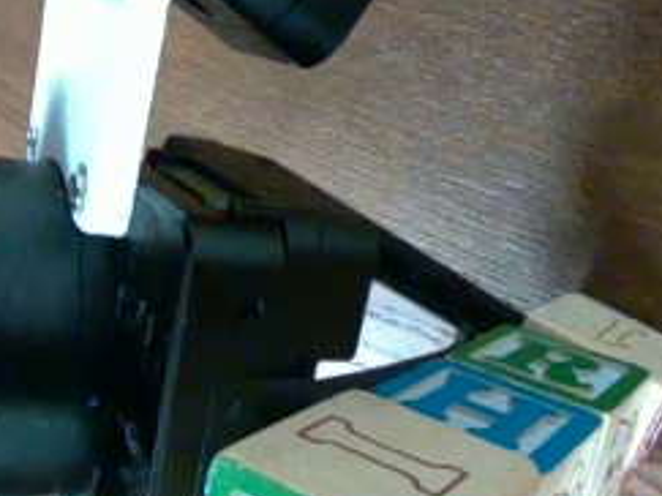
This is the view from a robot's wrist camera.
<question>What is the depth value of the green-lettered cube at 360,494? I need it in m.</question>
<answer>0.096</answer>
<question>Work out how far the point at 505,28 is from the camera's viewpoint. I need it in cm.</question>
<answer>21.7</answer>
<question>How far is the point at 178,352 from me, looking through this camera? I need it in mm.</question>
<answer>108</answer>
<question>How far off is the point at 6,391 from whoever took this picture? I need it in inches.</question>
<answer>4.8</answer>
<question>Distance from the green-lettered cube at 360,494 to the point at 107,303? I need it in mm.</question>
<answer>54</answer>
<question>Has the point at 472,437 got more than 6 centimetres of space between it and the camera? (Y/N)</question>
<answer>Y</answer>
